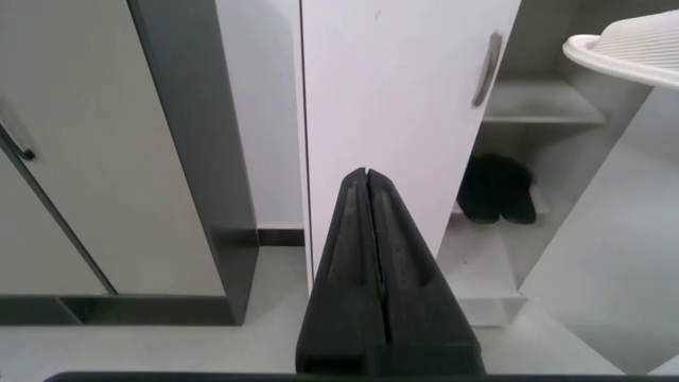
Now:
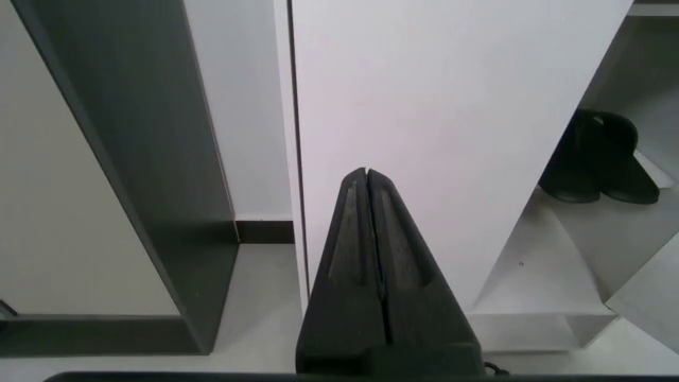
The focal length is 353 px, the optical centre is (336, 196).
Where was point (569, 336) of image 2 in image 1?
[502, 315]
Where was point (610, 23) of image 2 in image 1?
[471, 138]
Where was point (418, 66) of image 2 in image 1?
[375, 156]
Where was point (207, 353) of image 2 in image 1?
[240, 325]
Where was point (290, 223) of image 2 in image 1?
[301, 231]
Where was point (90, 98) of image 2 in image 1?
[194, 166]
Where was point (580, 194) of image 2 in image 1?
[486, 218]
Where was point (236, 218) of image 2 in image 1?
[257, 226]
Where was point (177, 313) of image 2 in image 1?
[224, 294]
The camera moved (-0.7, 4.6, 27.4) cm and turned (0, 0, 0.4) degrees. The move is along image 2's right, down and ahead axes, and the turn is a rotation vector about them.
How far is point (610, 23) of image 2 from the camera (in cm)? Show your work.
In image 1: (471, 138)
Lens distortion: small
Without the rotation = (471, 138) rotated by (0, 0, -0.4) degrees = (471, 137)
Disparity in x = 471 - 610 = -139 px
Pixels from centre = 471 - 336 = 135 px
Depth = (focal length × move right - pixels from centre × move ahead) / disparity = (353 × (-0.7) - 135 × 27.4) / (-139) = (-247.1 - 3699) / (-139) = -3946.1 / (-139) = 28.4 cm
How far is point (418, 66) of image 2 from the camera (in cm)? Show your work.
In image 1: (375, 156)
Lens distortion: small
Without the rotation = (375, 156) rotated by (0, 0, -0.4) degrees = (375, 156)
Disparity in y = 156 - 66 = 90 px
Pixels from centre = 156 - 196 = -40 px
Depth = (focal length × move down - pixels from centre × move ahead) / disparity = (353 × 4.6 - (-40) × 27.4) / 90 = (1623.8 - (-1096)) / 90 = 2719.8 / 90 = 30.2 cm
